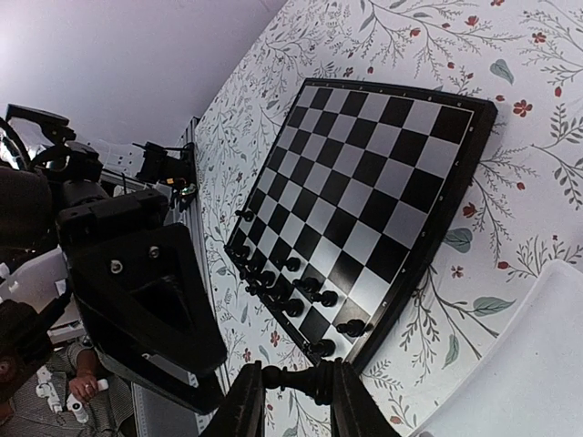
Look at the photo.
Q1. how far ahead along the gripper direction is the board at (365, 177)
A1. about 8.5 inches

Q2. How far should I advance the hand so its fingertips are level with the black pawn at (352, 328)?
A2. about 4.7 inches

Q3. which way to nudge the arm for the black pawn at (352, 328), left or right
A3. right

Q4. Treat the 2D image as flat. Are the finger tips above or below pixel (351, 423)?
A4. above

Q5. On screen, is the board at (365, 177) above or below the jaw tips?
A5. above

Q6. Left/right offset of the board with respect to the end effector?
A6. right: 2.7 inches

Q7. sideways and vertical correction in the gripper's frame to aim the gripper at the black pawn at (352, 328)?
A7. right: 1.9 inches / down: 4.0 inches

